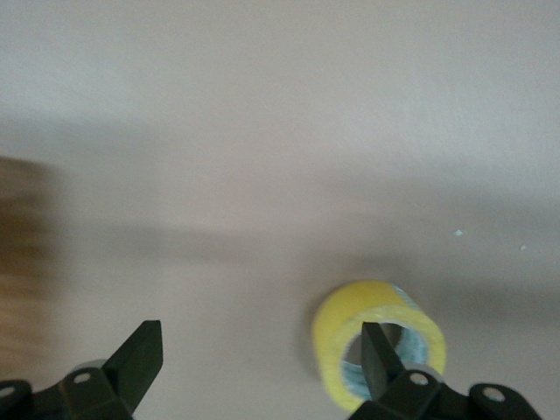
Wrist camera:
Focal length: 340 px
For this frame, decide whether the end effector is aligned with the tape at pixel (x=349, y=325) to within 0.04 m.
No
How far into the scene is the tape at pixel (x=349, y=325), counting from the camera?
Somewhere near 0.270 m.
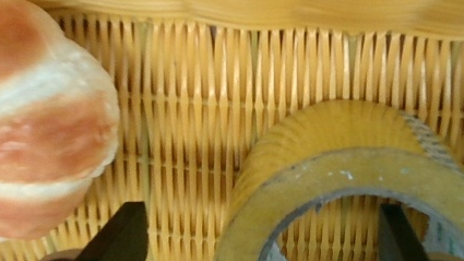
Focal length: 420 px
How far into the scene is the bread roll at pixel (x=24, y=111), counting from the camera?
Somewhere near 0.137 m.
